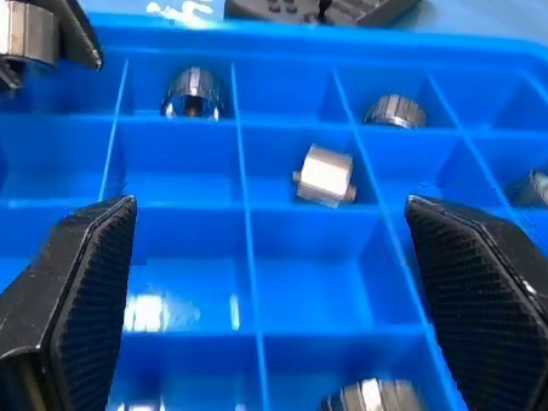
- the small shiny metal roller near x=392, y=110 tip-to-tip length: 2.4 centimeters.
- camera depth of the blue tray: 17.3 centimeters.
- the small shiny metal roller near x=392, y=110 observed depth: 21.3 centimeters.
